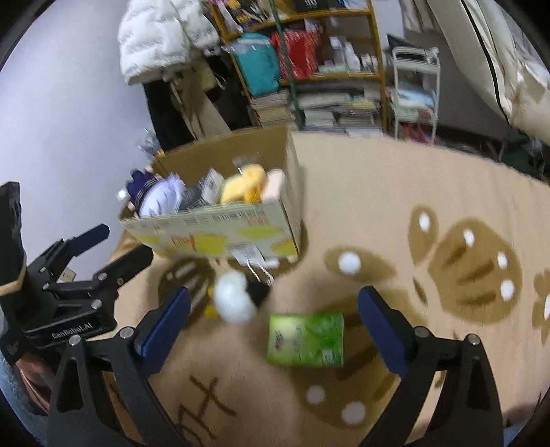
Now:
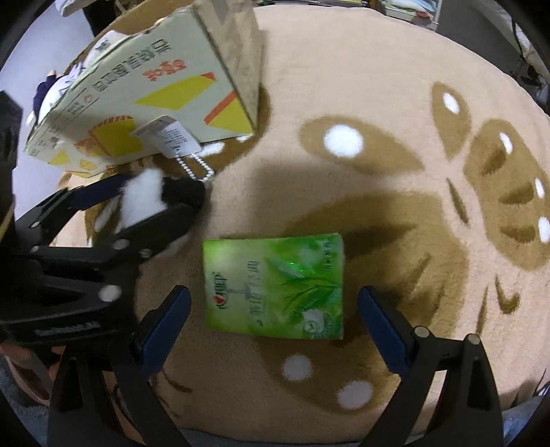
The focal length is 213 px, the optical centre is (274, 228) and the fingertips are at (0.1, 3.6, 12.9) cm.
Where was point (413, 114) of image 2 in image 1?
[395, 239]
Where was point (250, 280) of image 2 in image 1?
[296, 335]
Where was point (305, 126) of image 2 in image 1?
[327, 253]
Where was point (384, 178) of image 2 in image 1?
[371, 283]
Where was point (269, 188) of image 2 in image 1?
[306, 290]
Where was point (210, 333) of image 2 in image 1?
[267, 368]
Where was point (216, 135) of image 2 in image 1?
[276, 256]
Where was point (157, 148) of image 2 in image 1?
[235, 256]
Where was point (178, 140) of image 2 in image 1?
[251, 254]
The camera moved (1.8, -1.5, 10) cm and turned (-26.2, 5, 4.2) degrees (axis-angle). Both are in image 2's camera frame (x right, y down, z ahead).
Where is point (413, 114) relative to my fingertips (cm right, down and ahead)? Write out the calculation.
Match in image 1: (395, 239)
Lens distortion: too large to triangulate
Depth ≈ 11.8 cm
Right of the camera ≈ 10.6 cm
Down from the camera ≈ -8.6 cm
From the fingertips = (right, down, depth) - fingertips = (10.6, -8.6, 11.8) - (0.1, 3.6, 12.9) = (10.5, -12.2, -1.1) cm
If I closed now, would that point be between the fingertips? no
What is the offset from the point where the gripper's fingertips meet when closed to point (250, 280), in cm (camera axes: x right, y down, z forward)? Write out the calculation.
Match in image 1: (296, 335)
Lens distortion: too large to triangulate
Depth ≈ 10.3 cm
Right of the camera = (x - centre x) * depth / focal length = (250 - 274) * 10.3 / 213 = -1.2 cm
Down from the camera = (y - centre y) * depth / focal length = (280 - 228) * 10.3 / 213 = 2.5 cm
From the fingertips = (right, down, depth) - fingertips = (-1.2, 2.5, 10.3) - (0.1, 3.6, 12.9) = (-1.3, -1.1, -2.6) cm
If I closed now, would that point be between the fingertips? maybe
